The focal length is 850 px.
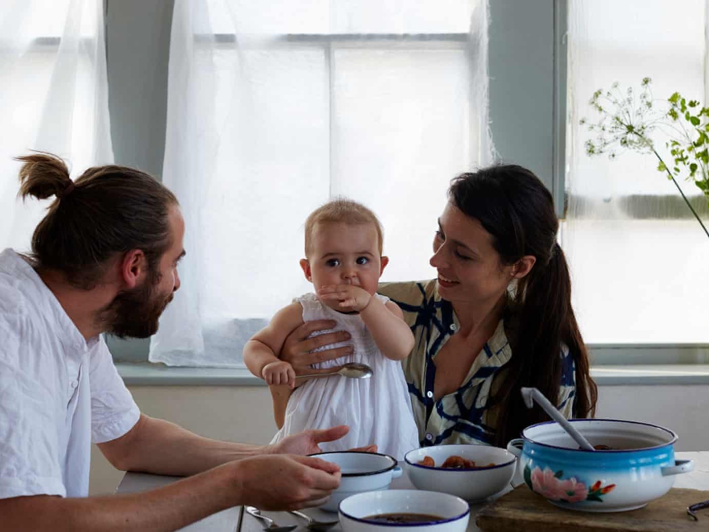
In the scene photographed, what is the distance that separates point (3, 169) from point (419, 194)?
4.70 feet

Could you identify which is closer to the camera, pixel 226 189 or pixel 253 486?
pixel 253 486

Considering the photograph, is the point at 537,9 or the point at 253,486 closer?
the point at 253,486

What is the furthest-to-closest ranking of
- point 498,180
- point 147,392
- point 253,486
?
point 147,392
point 498,180
point 253,486

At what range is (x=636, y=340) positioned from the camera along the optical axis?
3058mm

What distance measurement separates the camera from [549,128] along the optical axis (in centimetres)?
300

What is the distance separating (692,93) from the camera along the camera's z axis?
9.84 ft

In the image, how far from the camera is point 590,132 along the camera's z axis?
2.98 metres

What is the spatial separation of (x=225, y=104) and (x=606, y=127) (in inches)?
52.4

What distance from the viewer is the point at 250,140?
9.61ft

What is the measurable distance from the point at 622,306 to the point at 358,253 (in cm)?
146

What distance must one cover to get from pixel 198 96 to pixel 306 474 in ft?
6.33

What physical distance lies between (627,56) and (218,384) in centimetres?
181

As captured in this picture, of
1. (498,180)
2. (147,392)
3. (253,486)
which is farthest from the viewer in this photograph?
(147,392)

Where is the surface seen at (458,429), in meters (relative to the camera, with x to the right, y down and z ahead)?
(0.23, 0.36, 1.86)

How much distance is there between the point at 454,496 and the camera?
3.95ft

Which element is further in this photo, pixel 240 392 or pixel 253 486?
pixel 240 392

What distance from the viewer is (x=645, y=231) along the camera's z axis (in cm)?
303

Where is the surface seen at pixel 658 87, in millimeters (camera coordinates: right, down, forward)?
(1071, -628, 2992)

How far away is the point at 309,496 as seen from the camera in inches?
48.9

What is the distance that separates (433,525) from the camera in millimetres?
1059

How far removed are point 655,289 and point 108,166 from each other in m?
2.18

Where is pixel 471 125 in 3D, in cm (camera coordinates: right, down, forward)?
(41, -49, 296)
